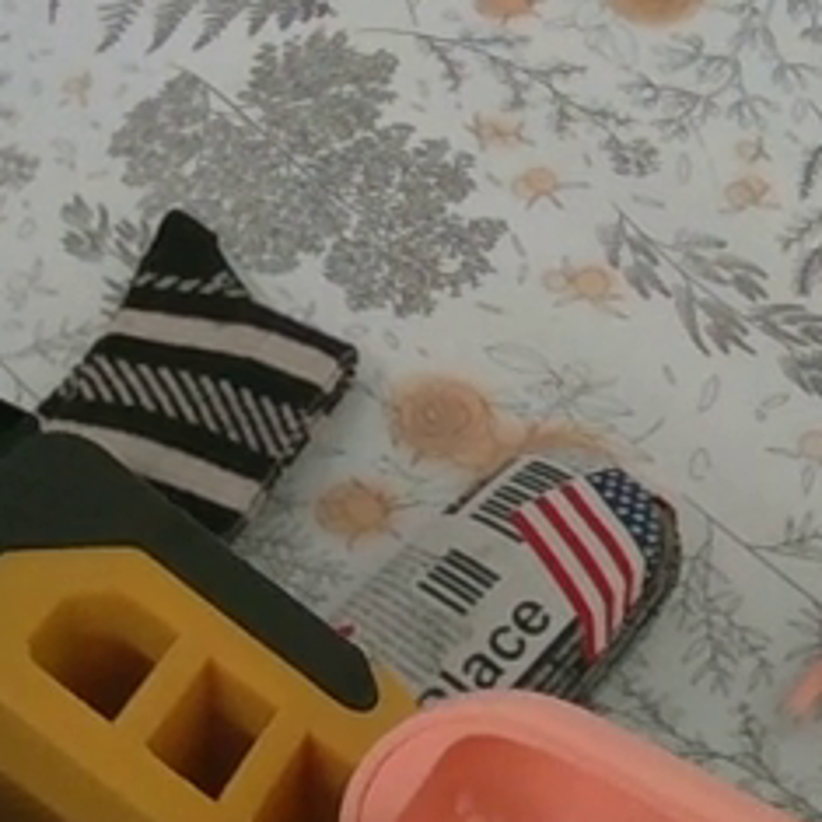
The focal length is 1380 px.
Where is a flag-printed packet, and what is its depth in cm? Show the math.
Pixel: (519, 571)
Edges: (442, 513), (618, 662)
Apparent size = √((618 − 442)² + (662 − 513)²) = 231 px
Actual size ≈ 6.1 cm
Distance = focal length × actual size / apparent size = 1380 × 6.1 / 231 = 36.4 cm
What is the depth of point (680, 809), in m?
0.10
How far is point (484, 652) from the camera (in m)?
0.33
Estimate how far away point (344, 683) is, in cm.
12.5
